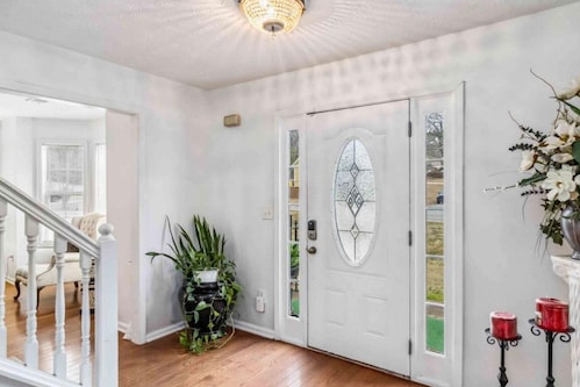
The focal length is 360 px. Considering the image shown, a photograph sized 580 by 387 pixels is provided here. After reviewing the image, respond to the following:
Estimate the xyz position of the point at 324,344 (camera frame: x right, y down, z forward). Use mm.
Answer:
(295, 1266, 2941)

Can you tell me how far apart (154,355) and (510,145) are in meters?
3.08

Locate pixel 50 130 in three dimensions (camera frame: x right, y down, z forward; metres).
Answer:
(-3.47, -0.90, 5.50)

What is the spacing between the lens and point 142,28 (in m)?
2.44

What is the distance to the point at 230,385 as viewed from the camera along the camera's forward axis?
2.46 meters

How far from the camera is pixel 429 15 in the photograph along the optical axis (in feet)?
7.02

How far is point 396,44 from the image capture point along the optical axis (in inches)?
100

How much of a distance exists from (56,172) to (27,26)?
3611 millimetres

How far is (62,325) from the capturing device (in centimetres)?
179

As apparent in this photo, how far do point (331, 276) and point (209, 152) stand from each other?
1.82 metres

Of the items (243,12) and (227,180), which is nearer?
(243,12)

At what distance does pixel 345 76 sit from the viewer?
2841mm

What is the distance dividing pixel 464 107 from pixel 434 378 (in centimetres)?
183

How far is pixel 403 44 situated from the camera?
2.54 meters

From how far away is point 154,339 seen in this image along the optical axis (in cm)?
331

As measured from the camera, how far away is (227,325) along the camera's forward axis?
11.5 ft

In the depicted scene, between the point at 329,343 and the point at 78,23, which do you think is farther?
the point at 329,343

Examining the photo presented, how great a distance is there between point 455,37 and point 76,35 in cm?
254

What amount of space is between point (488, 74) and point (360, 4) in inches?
36.0

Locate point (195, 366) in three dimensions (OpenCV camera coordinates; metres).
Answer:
(-0.72, 1.34, 2.76)

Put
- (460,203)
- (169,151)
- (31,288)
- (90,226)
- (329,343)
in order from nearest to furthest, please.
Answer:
1. (31,288)
2. (460,203)
3. (329,343)
4. (169,151)
5. (90,226)

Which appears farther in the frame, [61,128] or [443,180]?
[61,128]

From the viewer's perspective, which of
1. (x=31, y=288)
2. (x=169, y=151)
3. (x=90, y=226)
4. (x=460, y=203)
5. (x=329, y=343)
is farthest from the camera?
(x=90, y=226)
